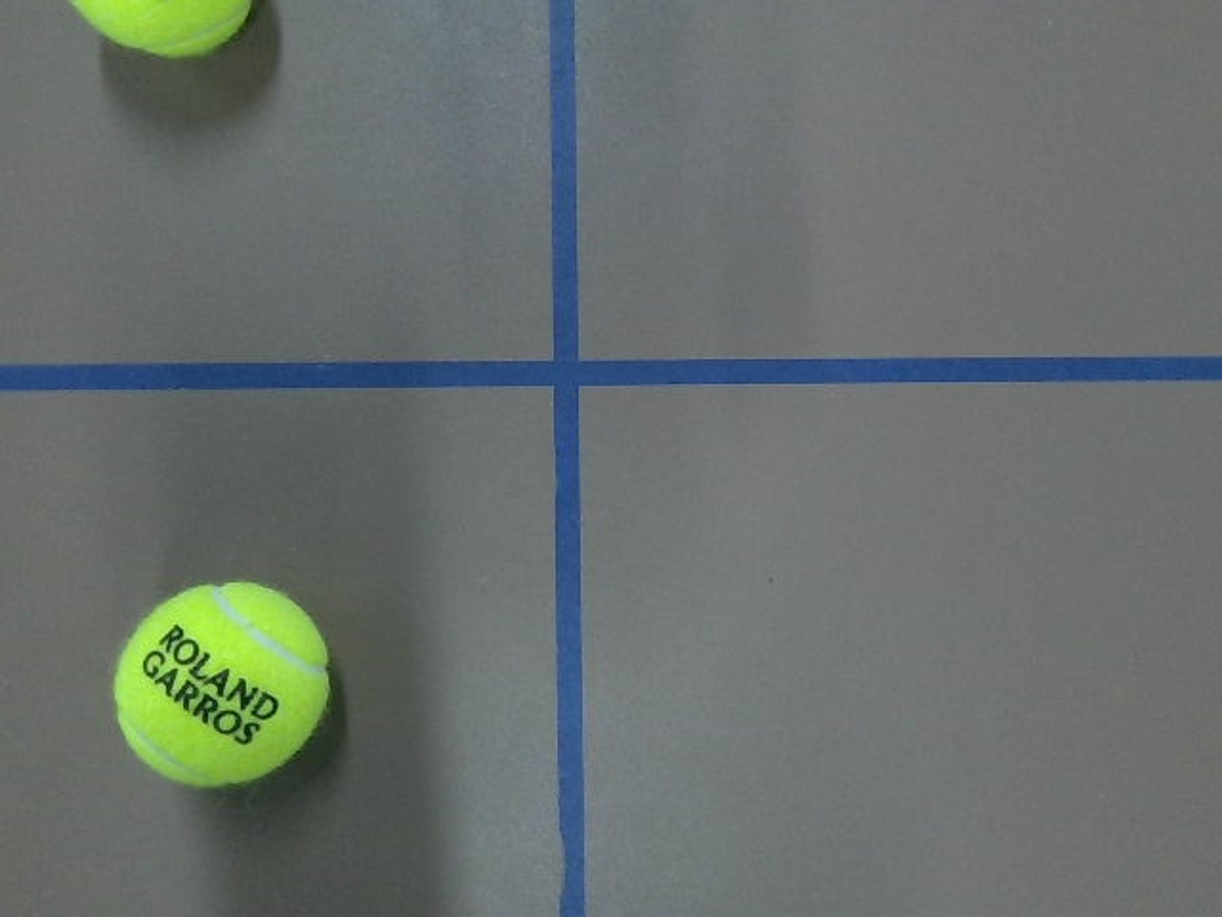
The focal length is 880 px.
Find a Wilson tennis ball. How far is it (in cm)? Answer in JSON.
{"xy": [222, 686], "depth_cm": 28.3}
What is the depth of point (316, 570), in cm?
34.8
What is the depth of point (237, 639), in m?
0.29
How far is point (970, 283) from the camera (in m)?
0.36
